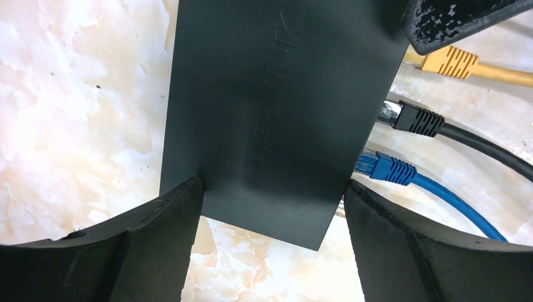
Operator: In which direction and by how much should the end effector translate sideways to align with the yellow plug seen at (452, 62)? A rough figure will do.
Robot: Right: 8 centimetres
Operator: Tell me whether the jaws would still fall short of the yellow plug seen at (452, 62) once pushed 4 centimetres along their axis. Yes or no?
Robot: No
